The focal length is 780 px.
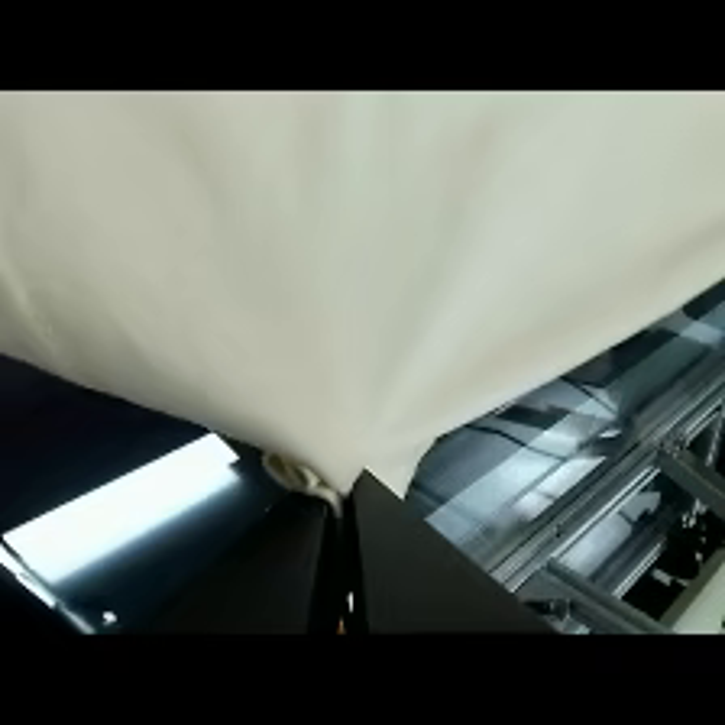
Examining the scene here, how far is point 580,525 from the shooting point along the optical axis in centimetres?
57.4
